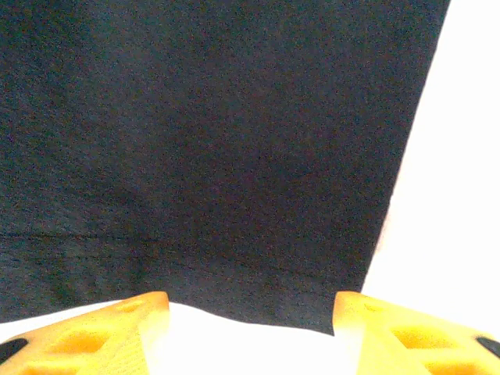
The side of the gripper that the black fabric located at (201, 152) is on is the left.
Along where the gripper points, the separation between its tips and the black fabric located at (201, 152) is 3.3 cm.
In tool coordinates, the vertical delta from the gripper's pointing axis to the black fabric located at (201, 152) is 3.8 cm up.
